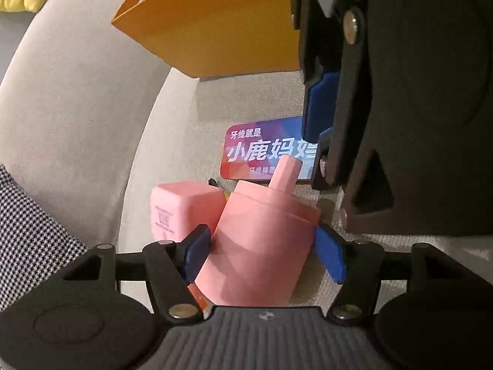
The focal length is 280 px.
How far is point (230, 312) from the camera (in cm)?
6.0
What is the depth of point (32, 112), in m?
0.29
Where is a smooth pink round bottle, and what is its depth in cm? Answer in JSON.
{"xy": [264, 235], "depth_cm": 13.0}
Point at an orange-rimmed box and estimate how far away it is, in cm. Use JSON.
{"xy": [216, 18], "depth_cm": 16.0}
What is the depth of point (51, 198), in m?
0.31
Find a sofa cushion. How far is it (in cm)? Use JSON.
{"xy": [79, 89], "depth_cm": 32.5}
